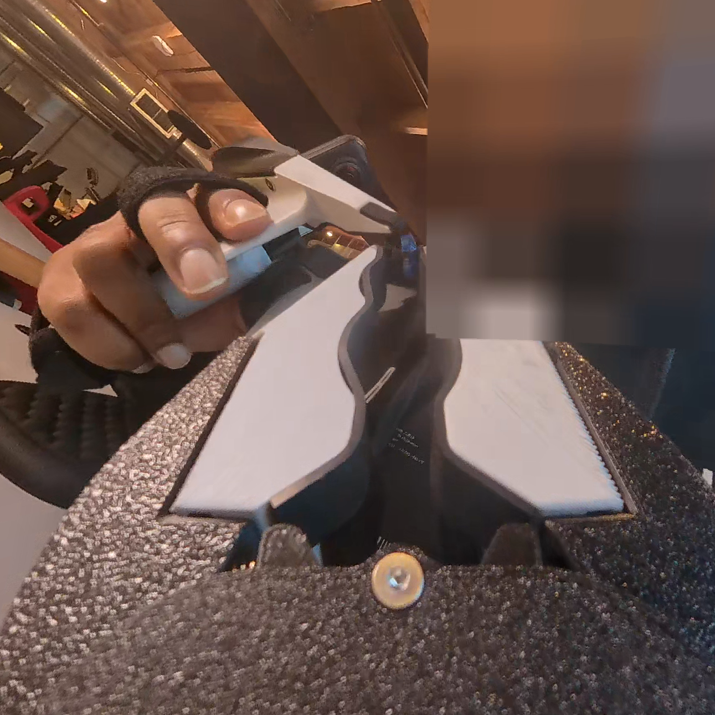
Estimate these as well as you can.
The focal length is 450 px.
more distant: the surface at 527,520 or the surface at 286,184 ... the surface at 286,184
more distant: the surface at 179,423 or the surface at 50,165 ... the surface at 50,165
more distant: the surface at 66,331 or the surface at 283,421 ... the surface at 66,331
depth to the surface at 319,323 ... 101 mm
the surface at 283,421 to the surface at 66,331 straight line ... 143 mm
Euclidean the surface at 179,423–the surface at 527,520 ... 58 mm
